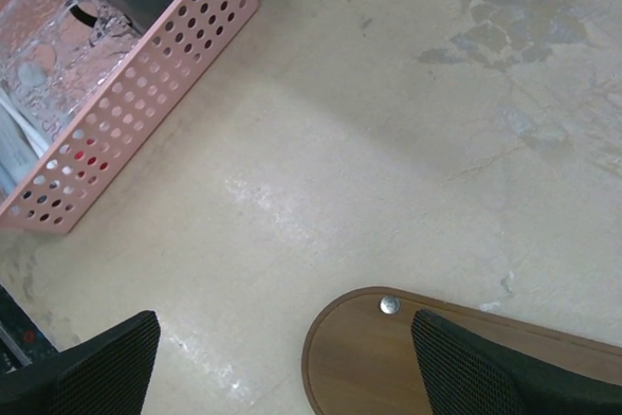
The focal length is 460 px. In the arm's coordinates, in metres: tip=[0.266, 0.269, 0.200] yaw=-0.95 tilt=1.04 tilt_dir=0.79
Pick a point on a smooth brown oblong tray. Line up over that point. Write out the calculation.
Smooth brown oblong tray: at (364, 385)
Spot straight below the gripper: (356, 323)
Offset right in the picture: about 0.003 m
Offset up in the picture: about -0.038 m
Picture right, in the arm's axes = (cos(yaw), sin(yaw)) = (cos(-0.95), sin(-0.95)) = (0.582, -0.813)
Picture up, in the arm's axes = (-sin(yaw), cos(yaw)) = (0.813, 0.582)
Move = offset right * picture right + offset up * picture up = 0.003 * (0.582, -0.813) + (-0.038) * (0.813, 0.582) = (-0.029, -0.025) m
New position = tip + move = (0.266, 0.269) + (-0.029, -0.025) = (0.237, 0.244) m
Distance to move = sqrt((-0.029)^2 + (-0.025)^2) = 0.038 m
Lined up to begin with (within 0.02 m)? 0.038 >= 0.02, so no
